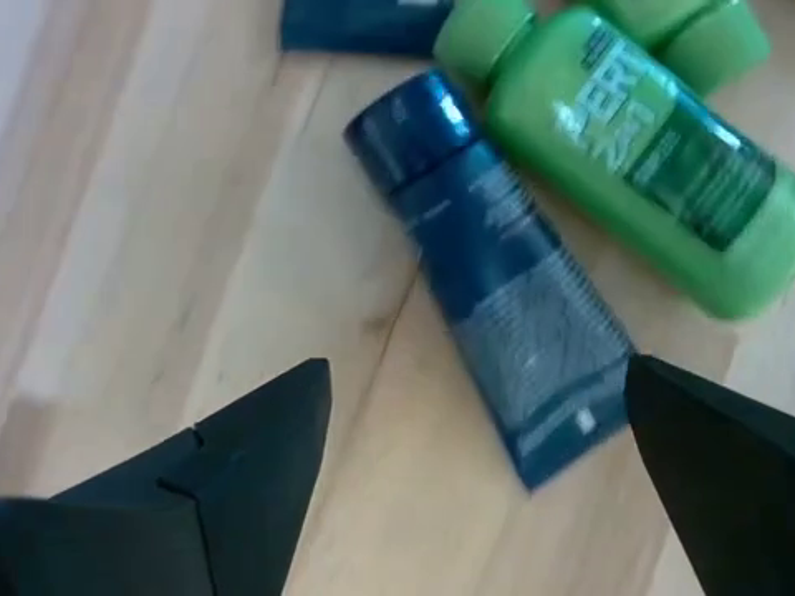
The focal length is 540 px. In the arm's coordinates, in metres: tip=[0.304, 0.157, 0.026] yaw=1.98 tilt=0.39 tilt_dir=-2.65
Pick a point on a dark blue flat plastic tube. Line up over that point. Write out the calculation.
Dark blue flat plastic tube: pixel (496, 283)
Where the gripper would land: (487, 377)
Error right in the picture ≈ 0.002 m
Error up in the picture ≈ 0.021 m
Picture right, in the arm's axes = (cos(yaw), sin(yaw)) = (cos(1.98), sin(1.98)) = (-0.398, 0.917)
Picture up, in the arm's axes = (-sin(yaw), cos(yaw)) = (-0.917, -0.398)
Move = error right × picture right + error up × picture up = 0.002 × (-0.398, 0.917) + 0.021 × (-0.917, -0.398) = (-0.020, -0.007) m
New position = tip + move = (0.304, 0.157) + (-0.020, -0.007) = (0.284, 0.150) m
Distance to move = √((-0.020)² + (-0.007)²) = 0.021 m
Lined up already (within 0.02 m)? 0.021 ≥ 0.02, so no
